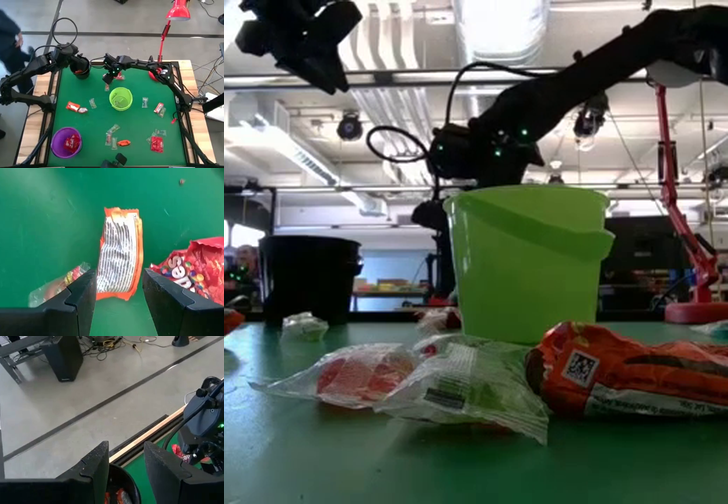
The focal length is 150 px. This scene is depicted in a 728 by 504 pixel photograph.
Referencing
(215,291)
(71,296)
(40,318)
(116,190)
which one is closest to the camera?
(40,318)

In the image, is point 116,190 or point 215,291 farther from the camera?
point 116,190

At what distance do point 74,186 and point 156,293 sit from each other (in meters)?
0.13

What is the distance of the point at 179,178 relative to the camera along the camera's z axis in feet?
0.45

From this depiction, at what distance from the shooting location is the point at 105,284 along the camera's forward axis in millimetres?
126

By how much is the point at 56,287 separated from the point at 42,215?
7.5 cm

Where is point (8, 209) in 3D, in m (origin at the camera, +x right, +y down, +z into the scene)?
(-0.112, -0.046, 0.160)

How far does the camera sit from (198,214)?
135 millimetres

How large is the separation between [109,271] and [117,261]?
11 mm

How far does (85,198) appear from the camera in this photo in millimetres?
148

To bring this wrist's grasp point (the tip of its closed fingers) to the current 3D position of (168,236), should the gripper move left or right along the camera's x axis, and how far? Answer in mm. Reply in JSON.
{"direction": "right", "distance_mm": 43}

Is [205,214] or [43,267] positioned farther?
[43,267]

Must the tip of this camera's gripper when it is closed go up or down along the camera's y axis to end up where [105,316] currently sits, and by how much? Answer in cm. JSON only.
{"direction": "down", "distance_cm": 4.5}

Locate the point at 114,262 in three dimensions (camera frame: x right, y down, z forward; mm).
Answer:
(2, 8, 125)

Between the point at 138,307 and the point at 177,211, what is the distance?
0.10 m

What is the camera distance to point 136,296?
14.3 cm

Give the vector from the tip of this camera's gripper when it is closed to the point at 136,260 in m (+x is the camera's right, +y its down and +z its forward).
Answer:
(0.011, -0.011, 0.014)

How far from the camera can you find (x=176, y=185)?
137 mm

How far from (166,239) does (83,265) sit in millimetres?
82

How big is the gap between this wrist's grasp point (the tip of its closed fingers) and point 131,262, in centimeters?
1.8

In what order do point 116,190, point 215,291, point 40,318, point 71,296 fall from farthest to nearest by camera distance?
point 116,190 → point 215,291 → point 71,296 → point 40,318

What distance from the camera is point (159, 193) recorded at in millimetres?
139

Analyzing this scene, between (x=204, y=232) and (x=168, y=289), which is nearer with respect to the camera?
(x=168, y=289)

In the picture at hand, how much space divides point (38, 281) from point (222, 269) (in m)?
0.17

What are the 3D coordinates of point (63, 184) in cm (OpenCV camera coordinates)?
(-4.9, -6.8, 15.1)

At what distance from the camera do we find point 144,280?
9.9cm

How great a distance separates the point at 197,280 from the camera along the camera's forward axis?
12.4 cm
